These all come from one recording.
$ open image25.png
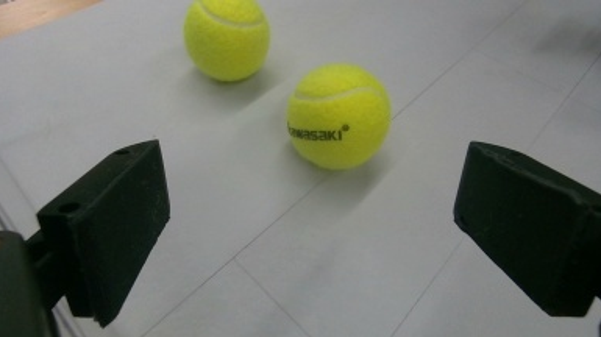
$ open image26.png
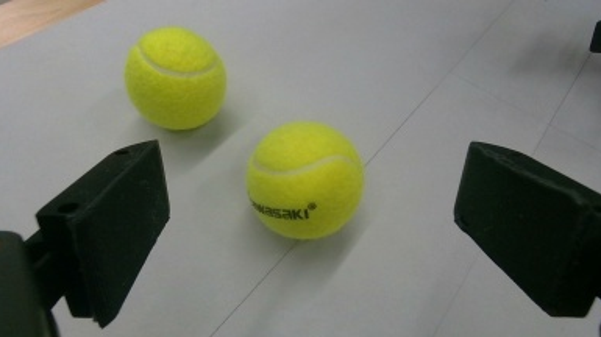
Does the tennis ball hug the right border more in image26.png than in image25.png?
no
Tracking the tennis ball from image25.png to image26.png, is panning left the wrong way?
no
